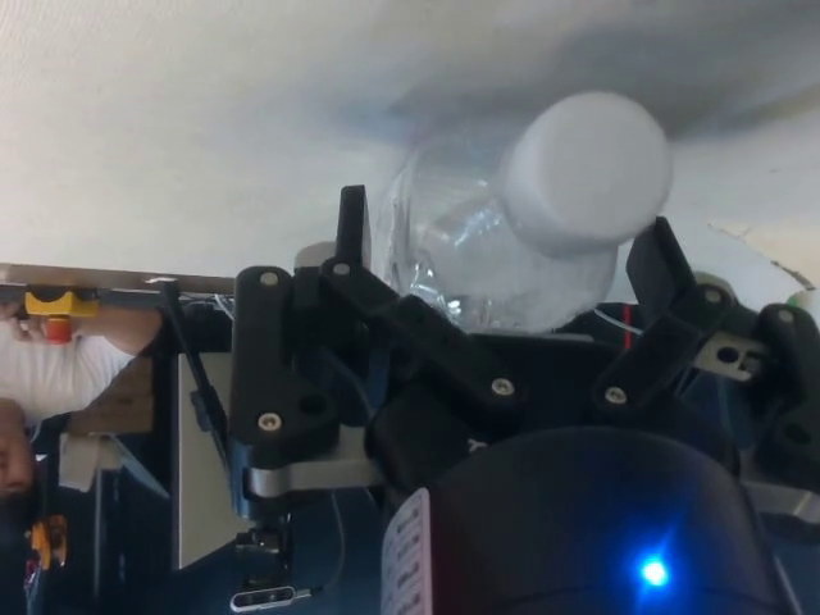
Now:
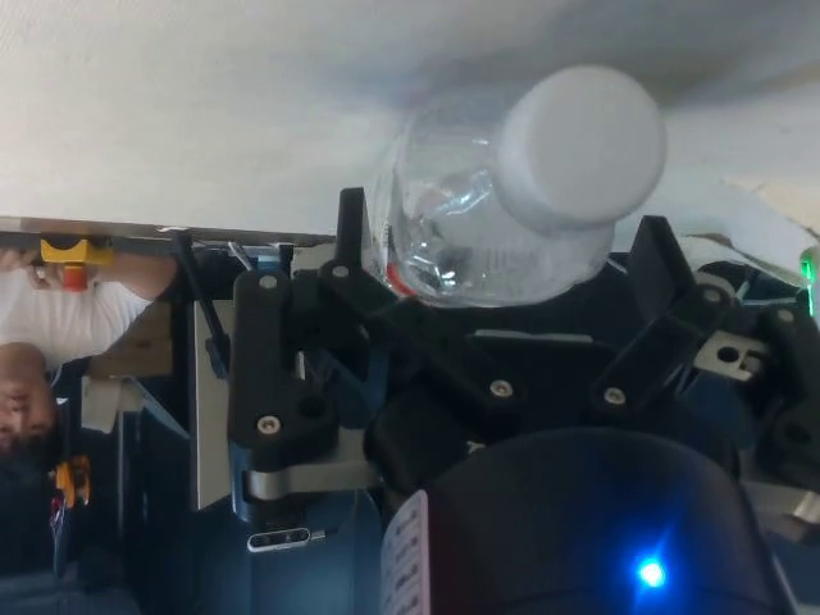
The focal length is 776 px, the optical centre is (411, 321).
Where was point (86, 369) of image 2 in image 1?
[65, 426]
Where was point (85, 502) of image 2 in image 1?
[61, 564]
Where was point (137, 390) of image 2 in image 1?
[116, 447]
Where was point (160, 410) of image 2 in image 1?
[140, 469]
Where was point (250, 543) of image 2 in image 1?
[233, 603]
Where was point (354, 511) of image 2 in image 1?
[338, 570]
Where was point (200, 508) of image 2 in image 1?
[181, 567]
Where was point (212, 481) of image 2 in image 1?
[193, 538]
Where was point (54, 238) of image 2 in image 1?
[39, 291]
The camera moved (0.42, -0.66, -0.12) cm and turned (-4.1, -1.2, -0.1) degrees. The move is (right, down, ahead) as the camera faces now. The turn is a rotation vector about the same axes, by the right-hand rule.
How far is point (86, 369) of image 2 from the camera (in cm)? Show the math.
Same point in image 1: (65, 426)
Lens distortion: small
With the camera's turn undone = (65, 426) rotated by (4.1, 1.2, 0.1) degrees = (87, 369)
Shift in x = 87 - 86 = 1 px, too small to triangulate
Estimated depth ≈ 318.9 cm
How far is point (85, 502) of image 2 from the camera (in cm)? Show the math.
Same point in image 1: (61, 564)
Lens distortion: small
With the camera's turn undone = (61, 564) rotated by (4.1, 1.2, 0.1) degrees = (87, 502)
Shift in x = 87 - 85 = 2 px, too small to triangulate
Estimated depth ≈ 301.5 cm
